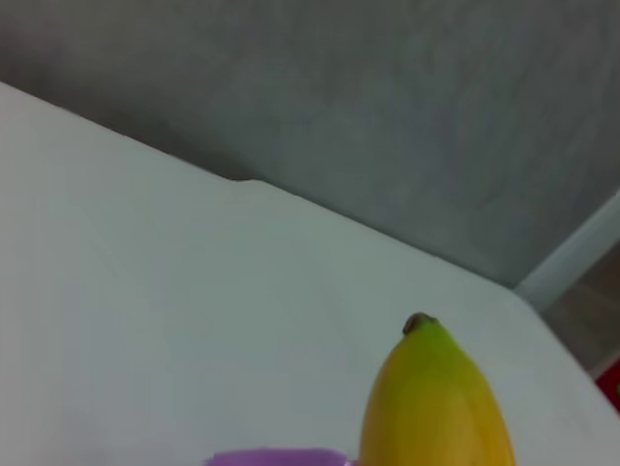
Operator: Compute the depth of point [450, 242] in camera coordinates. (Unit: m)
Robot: 0.839
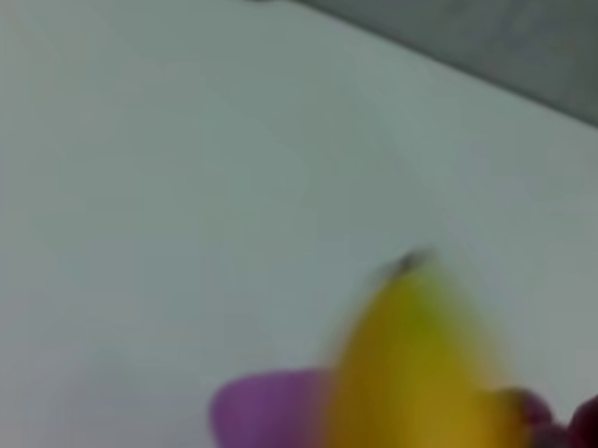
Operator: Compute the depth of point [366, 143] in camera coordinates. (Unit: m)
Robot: 0.546
